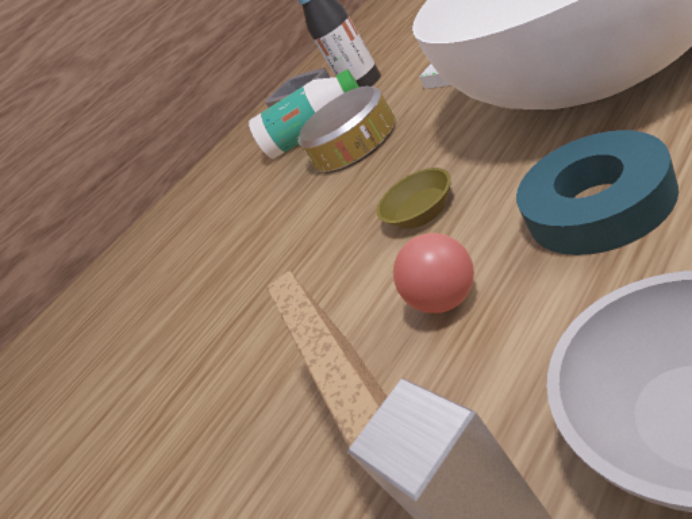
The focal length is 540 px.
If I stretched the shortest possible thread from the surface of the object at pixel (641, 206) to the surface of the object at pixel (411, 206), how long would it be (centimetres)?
5.3 cm
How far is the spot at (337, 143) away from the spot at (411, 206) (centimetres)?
11.9 cm
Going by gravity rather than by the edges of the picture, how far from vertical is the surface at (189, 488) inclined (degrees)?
90°
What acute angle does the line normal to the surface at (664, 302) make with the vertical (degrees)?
65°
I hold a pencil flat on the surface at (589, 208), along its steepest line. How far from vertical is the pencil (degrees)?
90°
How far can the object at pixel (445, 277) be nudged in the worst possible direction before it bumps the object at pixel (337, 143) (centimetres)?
19.0 cm
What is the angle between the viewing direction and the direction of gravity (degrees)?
59°
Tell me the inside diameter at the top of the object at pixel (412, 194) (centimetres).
4.8 cm
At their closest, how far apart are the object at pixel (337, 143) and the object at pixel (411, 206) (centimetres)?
9.3 cm
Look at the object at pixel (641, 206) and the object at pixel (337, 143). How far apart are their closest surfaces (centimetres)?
18.6 cm
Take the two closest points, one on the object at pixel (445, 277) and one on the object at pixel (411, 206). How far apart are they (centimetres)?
4.6 cm
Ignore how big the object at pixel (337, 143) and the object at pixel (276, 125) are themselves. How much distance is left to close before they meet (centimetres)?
2.4 cm
